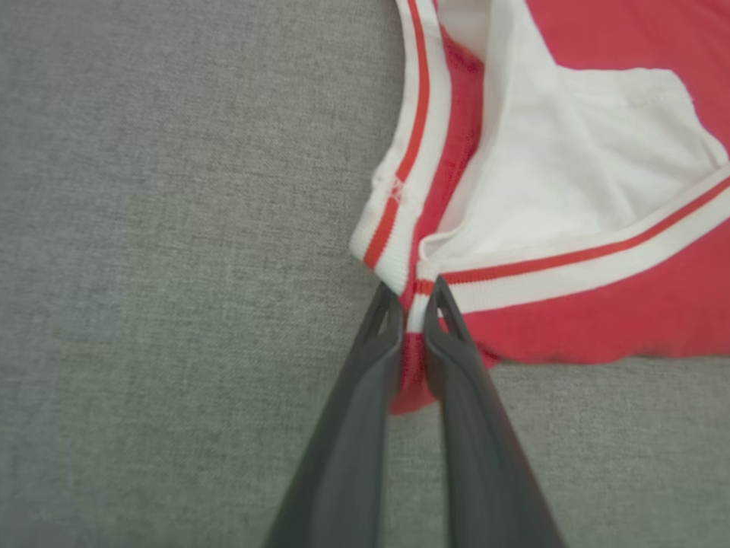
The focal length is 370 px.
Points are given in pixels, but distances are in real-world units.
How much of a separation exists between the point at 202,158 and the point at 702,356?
19.3 centimetres

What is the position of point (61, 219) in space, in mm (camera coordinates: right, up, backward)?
(-95, 17, -121)

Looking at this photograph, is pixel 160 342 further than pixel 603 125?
No

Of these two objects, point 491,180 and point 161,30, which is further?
point 161,30

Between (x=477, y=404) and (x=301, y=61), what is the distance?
0.140 metres

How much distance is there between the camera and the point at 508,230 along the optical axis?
126 mm

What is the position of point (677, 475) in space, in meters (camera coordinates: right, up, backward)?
(0.105, -0.068, -0.114)

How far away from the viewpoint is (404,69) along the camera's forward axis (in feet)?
0.482

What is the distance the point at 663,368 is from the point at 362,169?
12.9 centimetres

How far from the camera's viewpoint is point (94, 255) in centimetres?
11.9

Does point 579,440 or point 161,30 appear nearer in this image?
point 579,440

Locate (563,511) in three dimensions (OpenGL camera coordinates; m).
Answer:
(0.062, -0.074, -0.111)

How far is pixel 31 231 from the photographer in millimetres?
120

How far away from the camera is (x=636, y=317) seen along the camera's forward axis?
125 millimetres

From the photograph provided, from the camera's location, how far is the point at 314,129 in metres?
0.136

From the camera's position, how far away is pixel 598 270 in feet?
0.414

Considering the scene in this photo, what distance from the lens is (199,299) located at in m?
0.118

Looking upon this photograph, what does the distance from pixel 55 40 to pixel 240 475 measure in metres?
0.170

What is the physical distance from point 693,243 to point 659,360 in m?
0.050

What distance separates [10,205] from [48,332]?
0.044 metres

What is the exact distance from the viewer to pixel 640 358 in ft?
0.405
